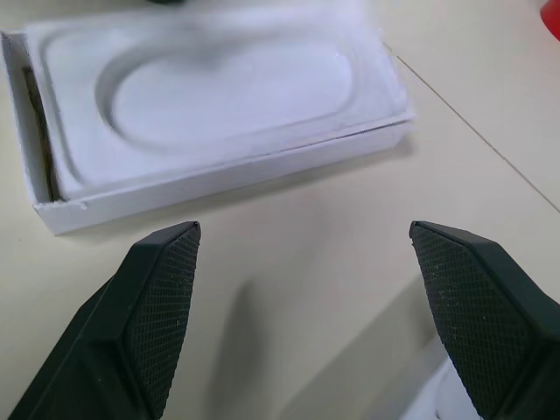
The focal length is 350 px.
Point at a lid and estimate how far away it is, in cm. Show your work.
Pixel: (187, 80)
Edge pixels: (45, 113), (383, 48)
Apparent span = √((383 − 45)² + (113 − 48)²) = 344 px
Physical span ≈ 16.8 cm
Distance from the camera = focal length × physical span / apparent span = 350 × 16.8 / 344 = 17.1 cm
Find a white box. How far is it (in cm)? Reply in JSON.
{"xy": [63, 216], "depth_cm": 12.1}
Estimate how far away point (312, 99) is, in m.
0.169
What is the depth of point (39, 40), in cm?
13.7
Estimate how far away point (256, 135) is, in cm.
14.9
